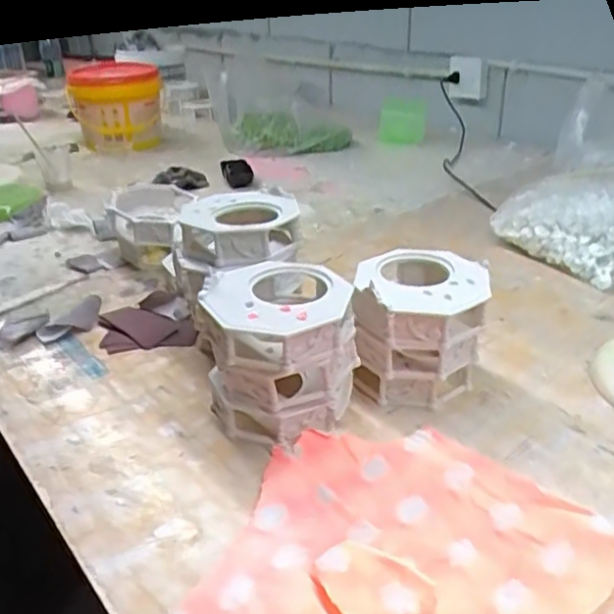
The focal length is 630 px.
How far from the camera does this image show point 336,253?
0.86 metres

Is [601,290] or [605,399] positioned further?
[601,290]

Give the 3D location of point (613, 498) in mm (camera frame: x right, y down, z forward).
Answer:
(228, 143, 469)

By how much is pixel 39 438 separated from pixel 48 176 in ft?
2.50

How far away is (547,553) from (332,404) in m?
0.19

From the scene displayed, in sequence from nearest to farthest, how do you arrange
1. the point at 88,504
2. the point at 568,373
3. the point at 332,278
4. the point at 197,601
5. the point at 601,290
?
the point at 197,601 < the point at 88,504 < the point at 332,278 < the point at 568,373 < the point at 601,290

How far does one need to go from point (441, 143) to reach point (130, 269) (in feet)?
2.79

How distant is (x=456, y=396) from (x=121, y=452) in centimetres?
29.9

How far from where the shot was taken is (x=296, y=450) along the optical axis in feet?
1.67

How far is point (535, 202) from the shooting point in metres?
0.81

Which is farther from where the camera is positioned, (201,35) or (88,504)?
(201,35)

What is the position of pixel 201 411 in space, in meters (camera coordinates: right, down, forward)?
(-0.095, 0.094, 0.567)

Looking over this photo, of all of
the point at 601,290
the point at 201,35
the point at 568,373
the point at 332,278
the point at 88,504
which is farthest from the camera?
the point at 201,35

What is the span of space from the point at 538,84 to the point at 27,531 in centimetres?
129.3

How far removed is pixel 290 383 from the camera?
0.54 meters

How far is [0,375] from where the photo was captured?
2.005ft

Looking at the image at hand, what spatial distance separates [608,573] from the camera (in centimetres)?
40.4

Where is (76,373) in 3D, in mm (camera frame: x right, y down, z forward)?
(-226, 65, 618)

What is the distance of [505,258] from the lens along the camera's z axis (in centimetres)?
84.8

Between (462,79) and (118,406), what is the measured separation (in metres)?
1.18

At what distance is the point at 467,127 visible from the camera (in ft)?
4.66

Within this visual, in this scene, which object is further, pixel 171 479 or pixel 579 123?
pixel 579 123

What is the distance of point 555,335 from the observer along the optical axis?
2.212 ft
